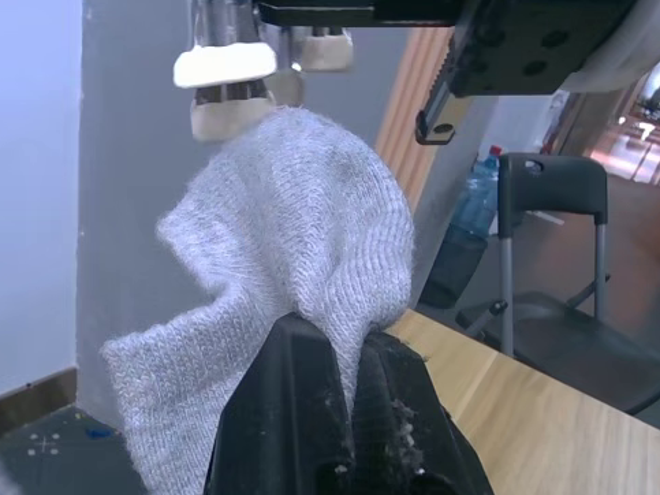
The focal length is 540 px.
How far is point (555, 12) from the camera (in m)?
0.127
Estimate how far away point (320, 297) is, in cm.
9.1
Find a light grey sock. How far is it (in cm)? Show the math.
Location: (294, 223)
Edge pixels: (130, 449), (384, 166)
Size in the image = √((384 - 130)² + (449 - 166)²) = 380 px
Actual size ≈ 7.3 cm
Depth = focal length · actual size / size in the image = 540 · 7.3 / 380 = 10.4 cm
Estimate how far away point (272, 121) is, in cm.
12.9
